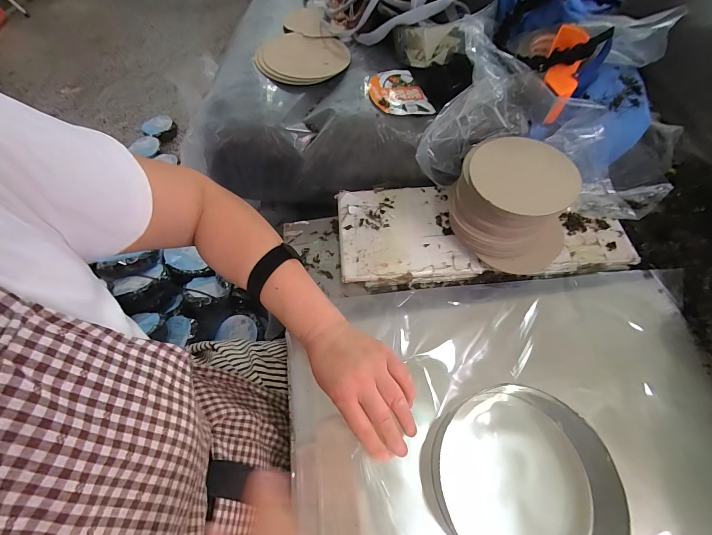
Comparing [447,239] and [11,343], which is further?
[447,239]

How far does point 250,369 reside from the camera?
47.3 cm

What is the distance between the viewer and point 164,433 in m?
0.210

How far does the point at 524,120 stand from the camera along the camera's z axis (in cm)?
49.5

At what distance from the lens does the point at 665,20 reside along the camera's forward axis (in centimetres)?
43.6

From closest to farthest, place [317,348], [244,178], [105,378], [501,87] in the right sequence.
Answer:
[105,378], [317,348], [501,87], [244,178]

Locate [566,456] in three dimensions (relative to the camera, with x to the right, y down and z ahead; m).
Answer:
(0.243, 0.218, 0.370)

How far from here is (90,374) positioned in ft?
0.603

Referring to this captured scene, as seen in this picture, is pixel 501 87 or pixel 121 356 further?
pixel 501 87

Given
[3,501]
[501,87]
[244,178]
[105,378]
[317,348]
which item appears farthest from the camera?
[244,178]

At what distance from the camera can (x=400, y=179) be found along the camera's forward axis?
56.5cm

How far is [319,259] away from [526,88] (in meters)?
0.415

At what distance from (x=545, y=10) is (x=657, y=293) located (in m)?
0.478

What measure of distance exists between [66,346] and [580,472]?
0.491 m

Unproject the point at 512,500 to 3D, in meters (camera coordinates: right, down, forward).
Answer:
(0.171, 0.255, 0.350)

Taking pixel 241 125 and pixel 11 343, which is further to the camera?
pixel 241 125

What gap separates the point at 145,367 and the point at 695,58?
92.4cm

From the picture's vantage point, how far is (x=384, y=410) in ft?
1.061

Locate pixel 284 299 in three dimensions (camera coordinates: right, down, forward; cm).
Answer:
(-8.2, 3.7, 36.8)

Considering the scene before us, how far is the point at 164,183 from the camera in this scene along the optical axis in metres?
0.335

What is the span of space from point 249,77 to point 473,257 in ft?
1.582

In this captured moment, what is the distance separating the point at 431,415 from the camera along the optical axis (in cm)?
40.0

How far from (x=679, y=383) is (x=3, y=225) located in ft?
2.281
